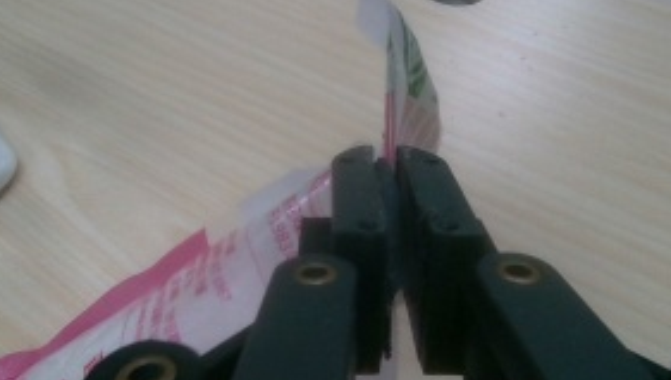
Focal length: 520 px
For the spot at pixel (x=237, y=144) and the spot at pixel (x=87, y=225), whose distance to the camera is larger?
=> the spot at pixel (x=237, y=144)
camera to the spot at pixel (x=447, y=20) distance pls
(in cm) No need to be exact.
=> about 35 centimetres
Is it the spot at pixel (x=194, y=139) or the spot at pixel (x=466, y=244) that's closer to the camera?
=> the spot at pixel (x=466, y=244)
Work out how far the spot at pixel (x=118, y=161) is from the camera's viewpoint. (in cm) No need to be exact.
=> about 26 centimetres
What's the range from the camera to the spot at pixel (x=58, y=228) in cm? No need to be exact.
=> about 23 centimetres
